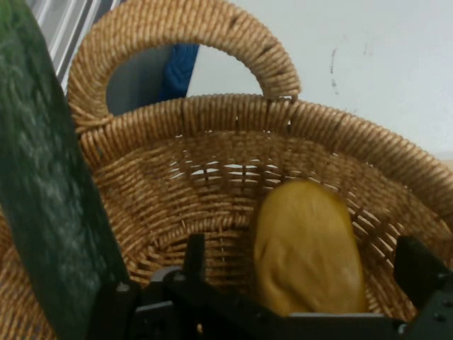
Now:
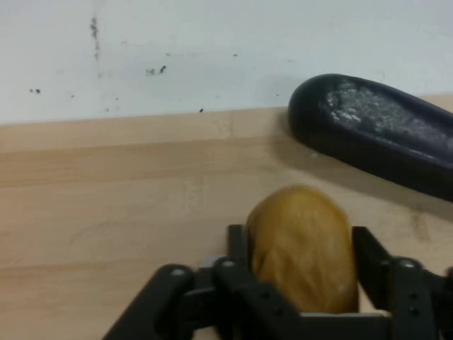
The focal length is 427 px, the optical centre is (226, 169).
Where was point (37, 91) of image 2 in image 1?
out of view
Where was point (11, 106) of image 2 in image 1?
[442, 135]
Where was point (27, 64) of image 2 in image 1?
[442, 88]
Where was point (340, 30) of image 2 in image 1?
out of view
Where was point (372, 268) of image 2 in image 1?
on the gripper
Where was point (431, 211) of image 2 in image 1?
out of view
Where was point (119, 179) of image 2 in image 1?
out of view
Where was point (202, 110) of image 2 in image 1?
out of view
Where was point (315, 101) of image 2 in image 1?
out of view
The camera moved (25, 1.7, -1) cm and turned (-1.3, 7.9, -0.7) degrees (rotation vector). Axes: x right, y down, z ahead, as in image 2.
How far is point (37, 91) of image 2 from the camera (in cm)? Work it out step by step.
Same point in image 1: out of view, so can't triangulate
Estimated depth ≈ 30.7 cm
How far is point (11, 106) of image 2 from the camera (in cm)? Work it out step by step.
Same point in image 1: (442, 135)
Lens distortion: small
With the camera's turn undone = (442, 135) rotated by (1.3, -7.9, 0.7) degrees = (373, 130)
Shift in x = 373 - 11 = 362 px
Pixels from centre = 373 - 226 = 147 px
Depth = (focal length · move right - pixels from centre · move ahead) / shift = (427 · 25 - 147 · (-1)) / 362 = (10675 - (-147)) / 362 = 10822 / 362 = 29.9 cm
